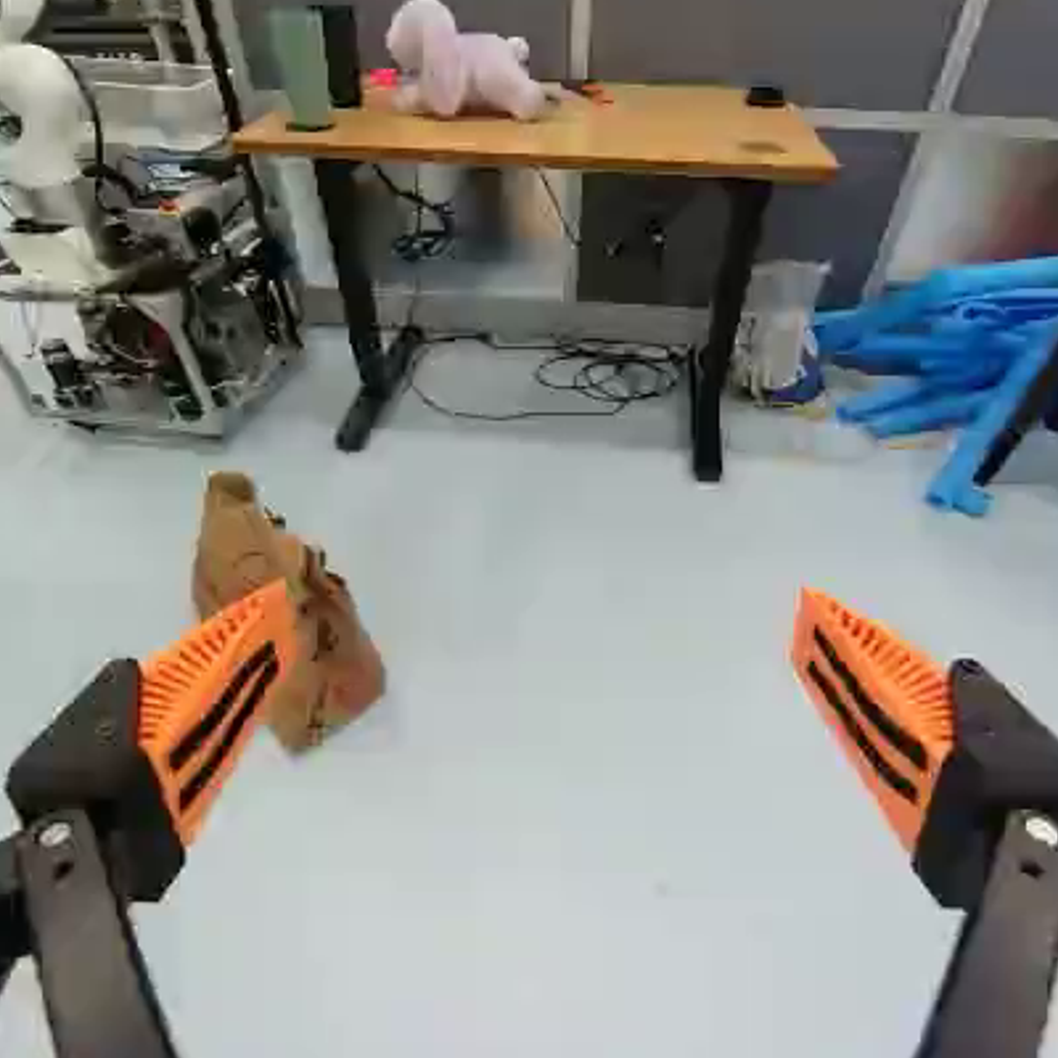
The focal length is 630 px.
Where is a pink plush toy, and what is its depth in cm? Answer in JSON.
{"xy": [456, 72], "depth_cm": 113.2}
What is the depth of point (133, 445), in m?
1.56
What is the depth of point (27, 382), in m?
1.65
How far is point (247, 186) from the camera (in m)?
1.52
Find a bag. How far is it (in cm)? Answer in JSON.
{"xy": [244, 548], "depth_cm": 99.4}
